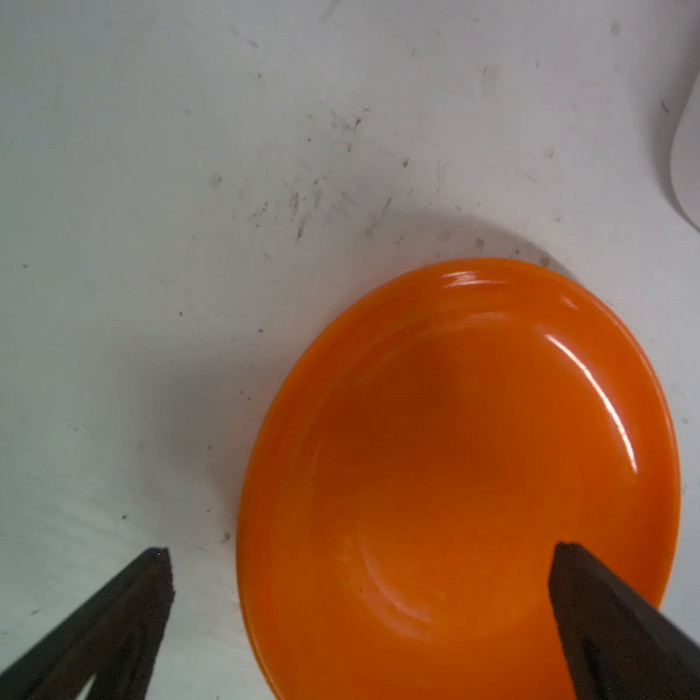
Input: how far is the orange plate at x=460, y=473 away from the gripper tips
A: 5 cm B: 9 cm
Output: A: 5 cm
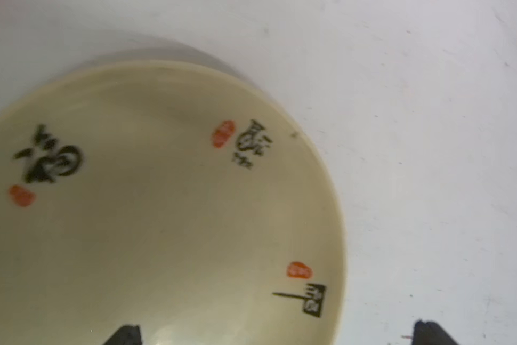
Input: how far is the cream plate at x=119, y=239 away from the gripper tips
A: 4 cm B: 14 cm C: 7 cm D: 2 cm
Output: C: 7 cm
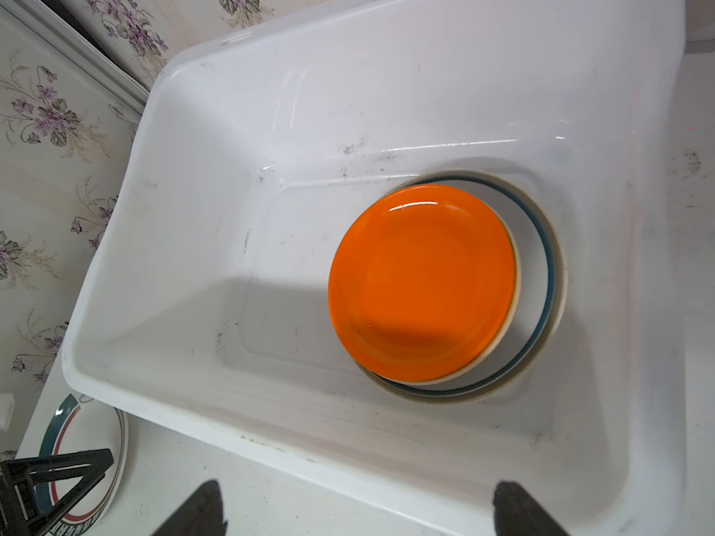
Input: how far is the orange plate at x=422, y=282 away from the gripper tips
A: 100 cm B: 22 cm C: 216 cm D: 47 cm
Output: B: 22 cm
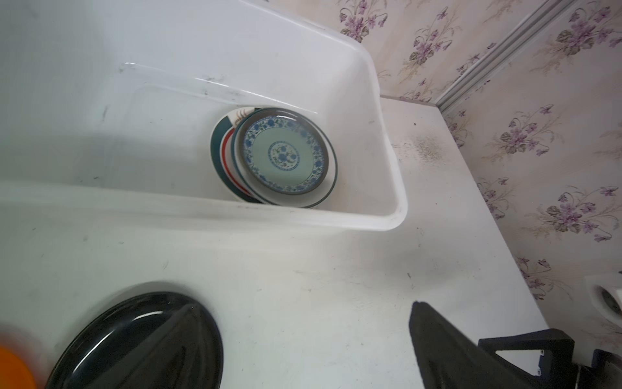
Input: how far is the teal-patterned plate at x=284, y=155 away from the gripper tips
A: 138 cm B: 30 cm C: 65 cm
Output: B: 30 cm
